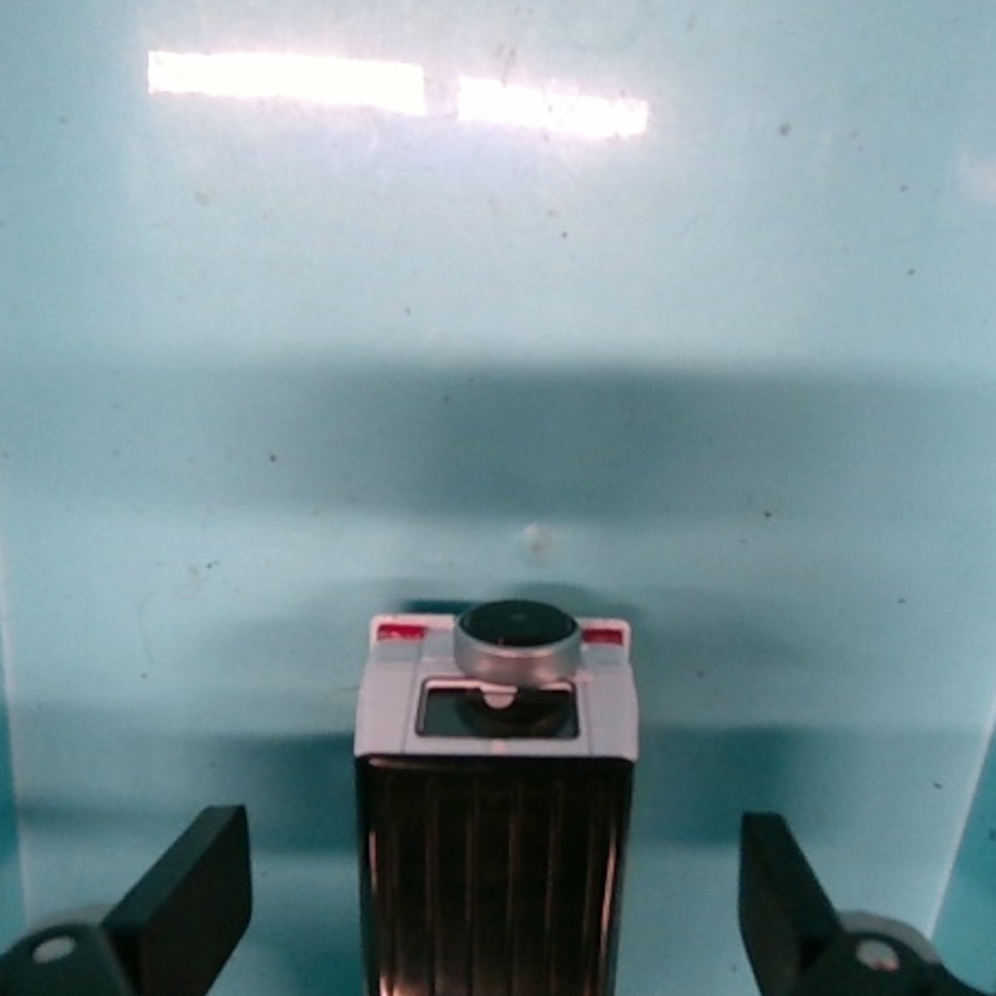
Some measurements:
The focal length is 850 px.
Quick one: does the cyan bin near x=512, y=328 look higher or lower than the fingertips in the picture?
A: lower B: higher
B
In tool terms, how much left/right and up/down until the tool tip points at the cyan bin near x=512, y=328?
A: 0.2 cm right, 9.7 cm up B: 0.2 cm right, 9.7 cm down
A
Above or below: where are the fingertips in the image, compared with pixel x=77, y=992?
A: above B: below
A
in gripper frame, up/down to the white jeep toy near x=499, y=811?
1.9 cm up.
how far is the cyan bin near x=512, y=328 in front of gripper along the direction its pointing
0.5 cm.
